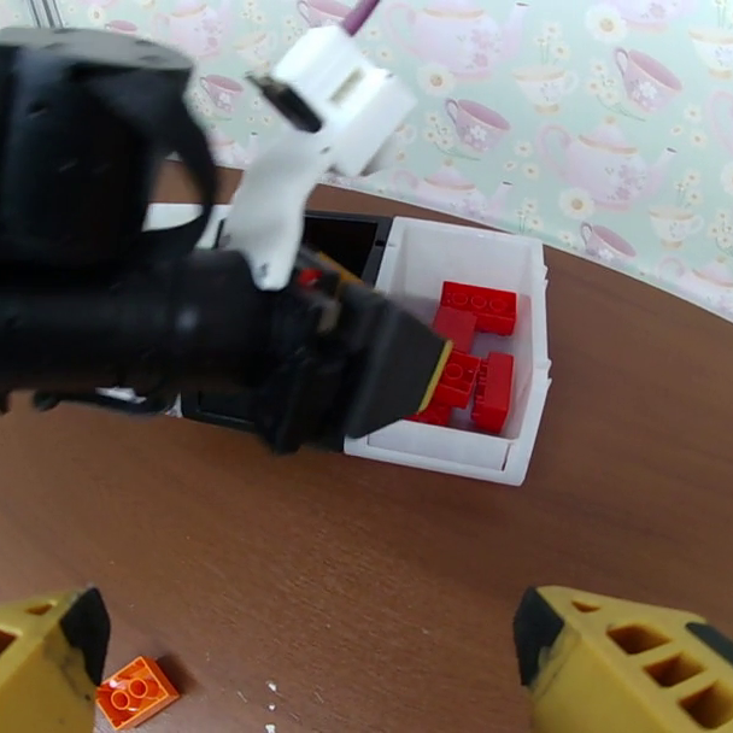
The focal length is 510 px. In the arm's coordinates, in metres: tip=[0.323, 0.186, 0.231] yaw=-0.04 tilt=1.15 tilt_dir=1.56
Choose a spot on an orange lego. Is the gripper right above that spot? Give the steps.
Orange lego: at (132, 696)
Spot straight below the gripper: (353, 678)
Gap right in the image ~ -0.135 m
Gap up in the image ~ -0.022 m
Image right, in the arm's axes = (cos(yaw), sin(yaw)) = (cos(-0.04), sin(-0.04)) = (0.999, -0.040)
Image up, in the arm's axes = (-sin(yaw), cos(yaw)) = (0.040, 0.999)
Move = gap right * image right + gap up * image up = -0.135 * (0.999, -0.040) + (-0.022) * (0.040, 0.999) = (-0.136, -0.017) m
Target = tip + move = (0.323, 0.186) + (-0.136, -0.017) = (0.187, 0.169) m
Distance to move = sqrt((-0.136)**2 + (-0.017)**2) = 0.137 m
Lined up (within 0.02 m)? 0.137 >= 0.02, so no
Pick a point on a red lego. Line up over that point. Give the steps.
Red lego: at (493, 306)
Spot straight below the gripper: (353, 678)
Gap right in the image ~ 0.124 m
Gap up in the image ~ 0.267 m
Image right, in the arm's axes = (cos(yaw), sin(yaw)) = (cos(-0.04), sin(-0.04)) = (0.999, -0.040)
Image up, in the arm's axes = (-sin(yaw), cos(yaw)) = (0.040, 0.999)
Move = gap right * image right + gap up * image up = 0.124 * (0.999, -0.040) + 0.267 * (0.040, 0.999) = (0.135, 0.262) m
Target = tip + move = (0.323, 0.186) + (0.135, 0.262) = (0.458, 0.448) m
Distance to move = sqrt(0.135**2 + 0.262**2) = 0.295 m
Lined up to begin with (within 0.02 m)? 0.295 >= 0.02, so no
